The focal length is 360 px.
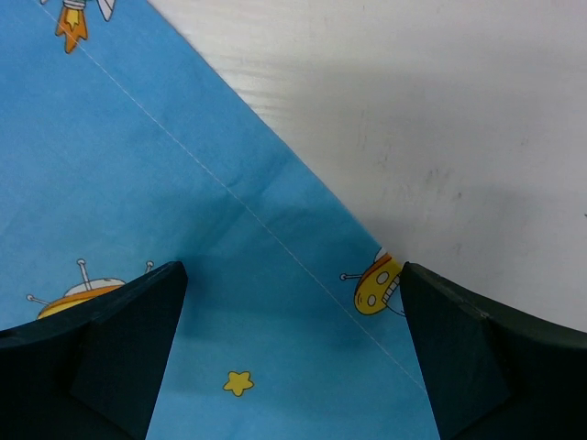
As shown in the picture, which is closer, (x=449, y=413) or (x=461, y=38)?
(x=449, y=413)

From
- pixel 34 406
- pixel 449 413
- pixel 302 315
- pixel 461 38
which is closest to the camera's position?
pixel 34 406

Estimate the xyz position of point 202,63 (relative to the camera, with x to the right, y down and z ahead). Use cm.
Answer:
(-3.2, -5.7, 13.2)

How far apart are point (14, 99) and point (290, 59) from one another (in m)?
0.106

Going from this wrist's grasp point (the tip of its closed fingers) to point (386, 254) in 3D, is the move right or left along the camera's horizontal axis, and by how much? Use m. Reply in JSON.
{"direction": "right", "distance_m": 0.039}

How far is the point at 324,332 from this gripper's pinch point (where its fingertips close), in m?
0.033

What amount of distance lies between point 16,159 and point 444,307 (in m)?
0.166

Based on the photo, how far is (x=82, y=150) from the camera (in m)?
0.140

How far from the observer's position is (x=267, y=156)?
0.456 feet

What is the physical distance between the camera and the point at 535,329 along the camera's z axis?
0.248ft

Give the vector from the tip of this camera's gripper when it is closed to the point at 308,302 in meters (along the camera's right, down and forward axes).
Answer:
(0.008, 0.014, 0.004)

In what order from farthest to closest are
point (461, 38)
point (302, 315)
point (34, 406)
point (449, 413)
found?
point (302, 315)
point (461, 38)
point (449, 413)
point (34, 406)

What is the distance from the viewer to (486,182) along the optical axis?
0.140 metres

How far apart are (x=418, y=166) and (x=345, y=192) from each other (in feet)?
0.098

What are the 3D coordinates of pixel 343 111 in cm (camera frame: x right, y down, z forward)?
(2.0, -4.0, 13.5)

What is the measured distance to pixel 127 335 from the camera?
98 mm

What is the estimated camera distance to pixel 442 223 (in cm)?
14.4

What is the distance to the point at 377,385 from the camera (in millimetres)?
161

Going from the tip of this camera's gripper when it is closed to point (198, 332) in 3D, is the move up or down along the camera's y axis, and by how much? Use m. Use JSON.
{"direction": "down", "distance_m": 0.029}

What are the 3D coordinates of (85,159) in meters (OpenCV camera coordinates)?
(-0.081, -0.023, 0.141)

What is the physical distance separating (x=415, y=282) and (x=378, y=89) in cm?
7.2

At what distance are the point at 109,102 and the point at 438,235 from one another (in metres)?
0.139

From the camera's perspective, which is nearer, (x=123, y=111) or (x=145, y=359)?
(x=145, y=359)

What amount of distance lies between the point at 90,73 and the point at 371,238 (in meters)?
0.125

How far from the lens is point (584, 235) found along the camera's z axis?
144 millimetres

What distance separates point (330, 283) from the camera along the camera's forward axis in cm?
15.0
